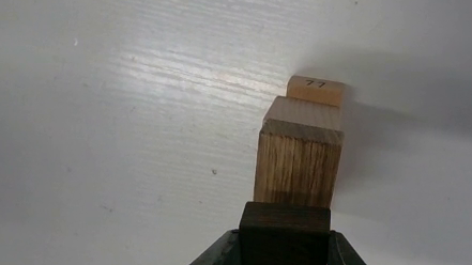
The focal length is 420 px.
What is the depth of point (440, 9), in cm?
17.2
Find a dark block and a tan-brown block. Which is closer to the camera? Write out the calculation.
Dark block: at (283, 236), depth ≈ 13.9 cm
Tan-brown block: at (306, 89), depth ≈ 18.3 cm
Depths: 13.9 < 18.3
Closer to the camera: dark block
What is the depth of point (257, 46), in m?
0.19
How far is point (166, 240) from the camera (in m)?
0.26
